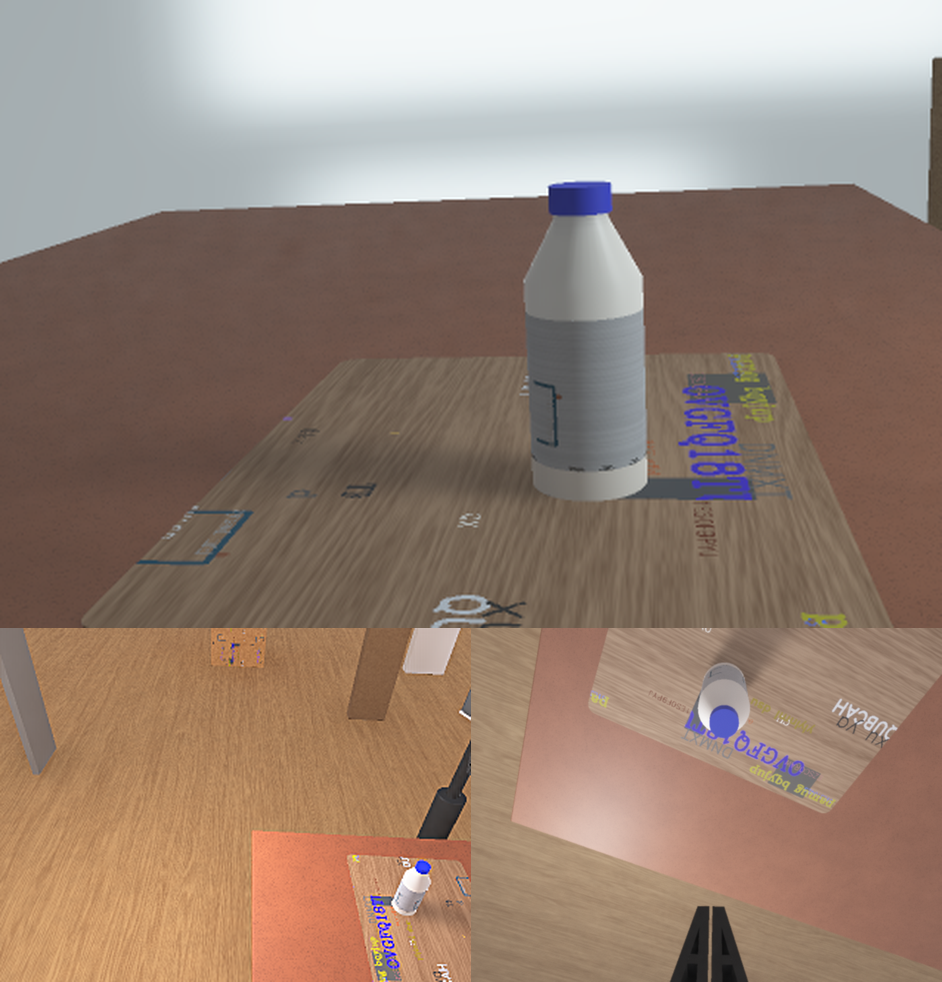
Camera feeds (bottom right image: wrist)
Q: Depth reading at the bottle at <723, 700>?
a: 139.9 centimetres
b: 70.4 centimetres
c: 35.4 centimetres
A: c: 35.4 centimetres
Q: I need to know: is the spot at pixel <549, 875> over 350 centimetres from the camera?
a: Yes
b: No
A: b: No
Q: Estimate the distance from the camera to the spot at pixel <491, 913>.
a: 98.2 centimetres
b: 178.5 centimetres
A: b: 178.5 centimetres
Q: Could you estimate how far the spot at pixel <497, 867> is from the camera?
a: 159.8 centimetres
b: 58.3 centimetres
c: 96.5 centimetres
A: a: 159.8 centimetres
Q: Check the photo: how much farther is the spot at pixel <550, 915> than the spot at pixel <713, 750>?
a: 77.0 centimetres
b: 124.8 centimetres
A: b: 124.8 centimetres
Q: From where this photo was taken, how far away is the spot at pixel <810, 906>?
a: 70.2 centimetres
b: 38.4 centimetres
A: a: 70.2 centimetres
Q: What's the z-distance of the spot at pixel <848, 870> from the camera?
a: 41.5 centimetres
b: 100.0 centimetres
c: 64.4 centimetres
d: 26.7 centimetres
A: c: 64.4 centimetres
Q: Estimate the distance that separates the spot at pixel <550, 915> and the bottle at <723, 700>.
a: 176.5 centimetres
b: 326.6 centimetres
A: a: 176.5 centimetres
